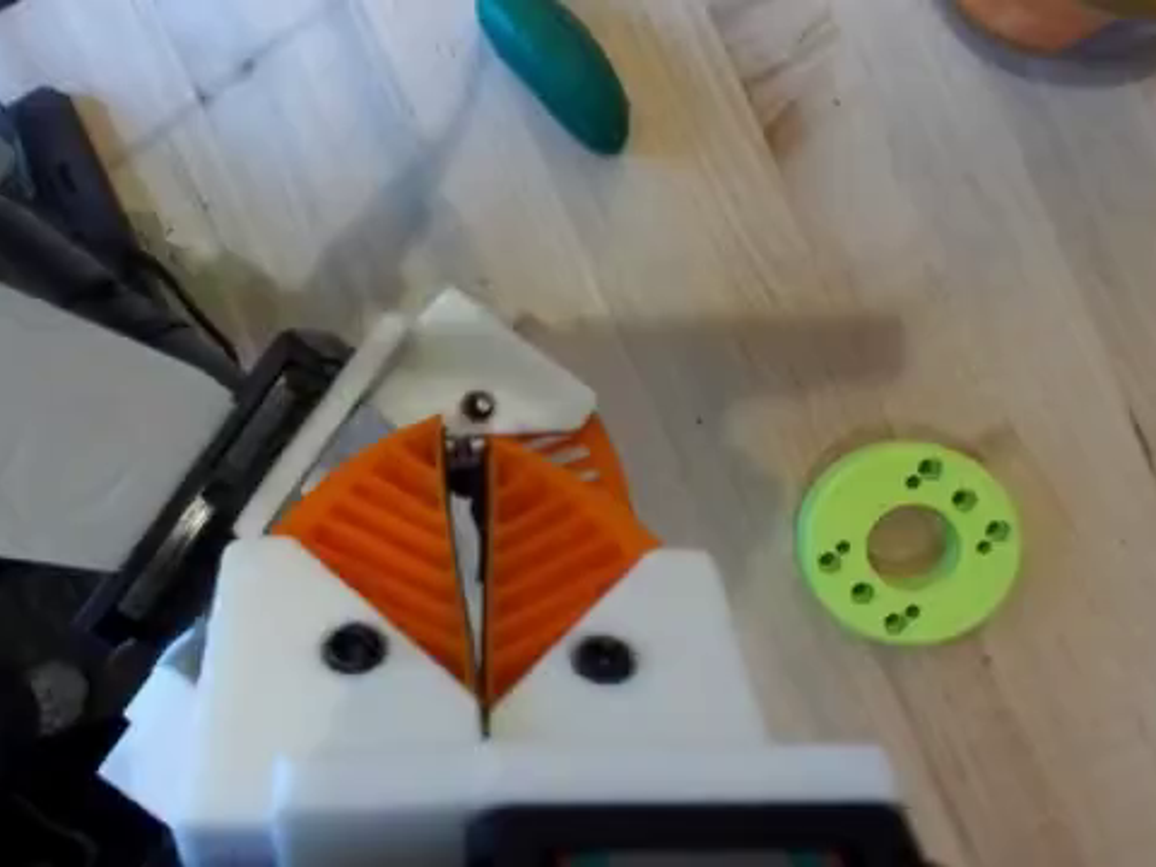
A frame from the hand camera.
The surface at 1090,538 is zero centimetres above the table.
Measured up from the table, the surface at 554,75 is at two centimetres.
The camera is forty-two centimetres above the table.
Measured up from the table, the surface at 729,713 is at thirty-one centimetres.
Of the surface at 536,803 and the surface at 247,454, the surface at 536,803 is higher.
